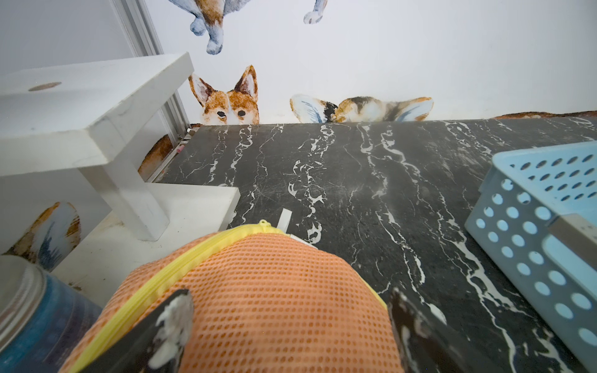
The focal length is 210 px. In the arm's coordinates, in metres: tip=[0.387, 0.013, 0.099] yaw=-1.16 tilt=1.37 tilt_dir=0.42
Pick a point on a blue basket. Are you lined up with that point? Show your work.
Blue basket: at (508, 218)
Where the gripper would land if lowered vertically: (298, 361)
Offset right in the image ≈ 0.177 m
Offset up in the image ≈ 0.073 m
Image right, in the arm's axes = (cos(yaw), sin(yaw)) = (cos(-1.16), sin(-1.16)) = (0.399, -0.917)
Image up, in the arm's axes = (-sin(yaw), cos(yaw)) = (0.917, 0.399)
Move = offset right * image right + offset up * image up = 0.177 * (0.399, -0.917) + 0.073 * (0.917, 0.399) = (0.138, -0.133) m
Goal = tip + move = (0.387, 0.013) + (0.138, -0.133) = (0.525, -0.120) m
Distance to move = sqrt(0.138^2 + (-0.133)^2) = 0.192 m
Lined up (within 0.02 m)? 0.192 >= 0.02, so no
